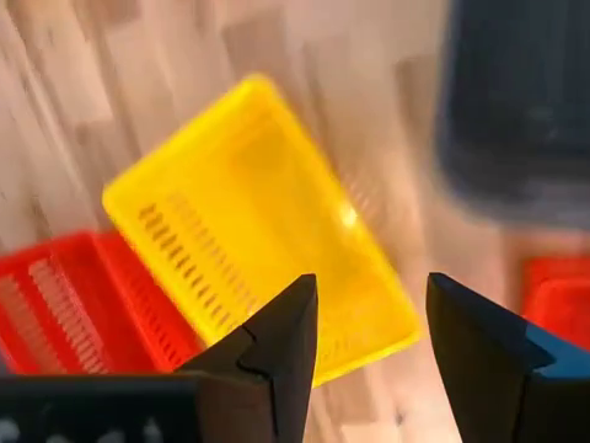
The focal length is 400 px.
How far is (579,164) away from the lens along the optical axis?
0.670 ft

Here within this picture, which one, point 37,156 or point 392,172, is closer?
point 392,172

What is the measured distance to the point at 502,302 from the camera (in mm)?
241

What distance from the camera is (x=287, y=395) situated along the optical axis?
0.220 ft

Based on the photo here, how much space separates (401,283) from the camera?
0.836 ft

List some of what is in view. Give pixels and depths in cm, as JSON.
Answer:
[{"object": "yellow basket", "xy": [263, 265], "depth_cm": 27.2}, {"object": "grey basket", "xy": [577, 111], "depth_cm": 19.8}]

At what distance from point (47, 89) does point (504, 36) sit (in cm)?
28.2

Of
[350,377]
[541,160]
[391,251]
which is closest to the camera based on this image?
[541,160]

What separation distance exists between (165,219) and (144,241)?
1.9 cm

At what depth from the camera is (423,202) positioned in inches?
9.26

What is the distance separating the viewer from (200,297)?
0.24 metres

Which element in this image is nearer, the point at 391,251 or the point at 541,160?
the point at 541,160

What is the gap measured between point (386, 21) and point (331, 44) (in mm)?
32

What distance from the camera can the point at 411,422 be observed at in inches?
11.25

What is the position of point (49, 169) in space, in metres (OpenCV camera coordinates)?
(-0.170, -0.037, 0.295)

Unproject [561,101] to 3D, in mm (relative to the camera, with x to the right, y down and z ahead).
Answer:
(142, -64, 198)

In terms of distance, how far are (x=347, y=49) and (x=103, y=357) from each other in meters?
0.29

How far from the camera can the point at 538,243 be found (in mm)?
224
